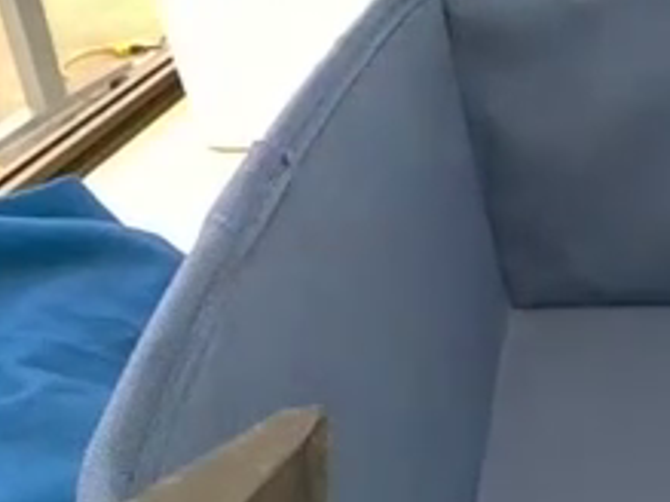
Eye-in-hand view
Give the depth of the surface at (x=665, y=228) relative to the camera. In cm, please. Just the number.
34.2
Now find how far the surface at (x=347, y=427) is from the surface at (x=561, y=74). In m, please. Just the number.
0.167
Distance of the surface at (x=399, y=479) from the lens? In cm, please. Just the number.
23.8
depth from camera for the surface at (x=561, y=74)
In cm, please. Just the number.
32.6
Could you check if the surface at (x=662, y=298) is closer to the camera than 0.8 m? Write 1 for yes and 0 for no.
1
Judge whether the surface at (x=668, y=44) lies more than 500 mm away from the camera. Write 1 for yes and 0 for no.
0
